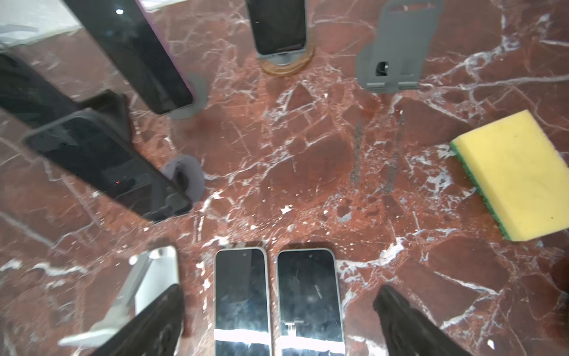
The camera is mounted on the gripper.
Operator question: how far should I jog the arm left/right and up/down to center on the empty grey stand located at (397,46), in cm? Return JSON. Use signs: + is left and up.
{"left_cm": -14.0, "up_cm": 11.1}
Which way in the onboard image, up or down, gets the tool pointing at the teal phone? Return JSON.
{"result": "up"}
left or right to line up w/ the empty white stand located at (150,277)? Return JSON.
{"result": "left"}
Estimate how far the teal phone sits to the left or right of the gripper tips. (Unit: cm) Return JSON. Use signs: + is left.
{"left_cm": -0.6}
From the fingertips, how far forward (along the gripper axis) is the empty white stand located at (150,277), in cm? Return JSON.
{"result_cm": 13.4}
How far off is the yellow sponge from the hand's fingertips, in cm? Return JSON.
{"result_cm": 27.6}
